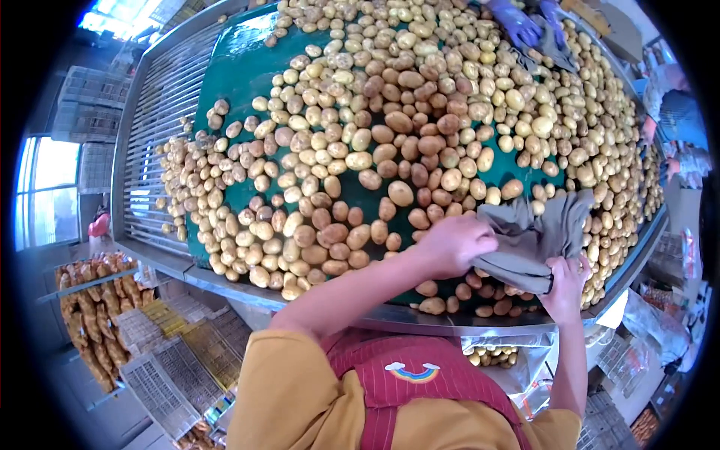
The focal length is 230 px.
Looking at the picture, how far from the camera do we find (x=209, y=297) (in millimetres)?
1713

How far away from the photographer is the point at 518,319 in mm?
431

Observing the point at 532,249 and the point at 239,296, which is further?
the point at 239,296

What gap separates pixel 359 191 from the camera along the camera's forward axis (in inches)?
19.80

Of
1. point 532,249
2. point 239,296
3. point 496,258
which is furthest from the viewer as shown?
point 239,296

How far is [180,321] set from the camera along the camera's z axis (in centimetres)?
140.2

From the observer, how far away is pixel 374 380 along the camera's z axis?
0.680ft

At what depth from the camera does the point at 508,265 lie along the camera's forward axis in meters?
0.320

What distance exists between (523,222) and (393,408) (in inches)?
16.88

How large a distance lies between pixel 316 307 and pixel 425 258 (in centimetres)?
17.0

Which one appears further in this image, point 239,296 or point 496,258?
point 239,296

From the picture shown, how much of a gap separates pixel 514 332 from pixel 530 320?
0.066 metres

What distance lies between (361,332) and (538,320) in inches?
17.49

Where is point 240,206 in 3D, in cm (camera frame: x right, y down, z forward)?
(-32.5, -5.8, 52.7)

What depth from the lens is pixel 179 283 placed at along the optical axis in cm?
189.9

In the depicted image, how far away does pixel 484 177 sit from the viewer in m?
0.444

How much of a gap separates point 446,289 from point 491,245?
0.180m

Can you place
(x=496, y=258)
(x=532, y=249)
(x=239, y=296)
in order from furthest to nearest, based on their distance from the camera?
1. (x=239, y=296)
2. (x=532, y=249)
3. (x=496, y=258)

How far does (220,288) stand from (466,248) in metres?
0.539

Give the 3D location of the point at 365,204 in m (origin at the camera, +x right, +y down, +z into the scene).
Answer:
(-0.004, -0.054, 0.501)

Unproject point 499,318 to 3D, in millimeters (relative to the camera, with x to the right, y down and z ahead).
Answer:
(303, 205, 436)

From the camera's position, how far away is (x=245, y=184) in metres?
0.511
